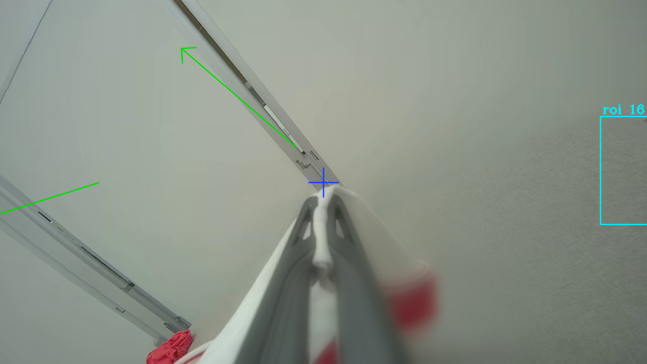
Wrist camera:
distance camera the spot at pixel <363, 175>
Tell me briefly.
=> Around 830 millimetres.
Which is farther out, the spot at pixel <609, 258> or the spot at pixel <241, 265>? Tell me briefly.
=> The spot at pixel <241, 265> lies farther out.
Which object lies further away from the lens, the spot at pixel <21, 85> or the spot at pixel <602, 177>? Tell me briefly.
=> The spot at pixel <21, 85> is further.
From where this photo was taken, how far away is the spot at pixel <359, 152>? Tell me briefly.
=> 796 millimetres from the camera.
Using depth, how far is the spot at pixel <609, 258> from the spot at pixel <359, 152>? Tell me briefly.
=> Approximately 583 millimetres.
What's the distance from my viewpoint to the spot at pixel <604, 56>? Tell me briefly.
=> The spot at pixel <604, 56> sits about 545 millimetres away.
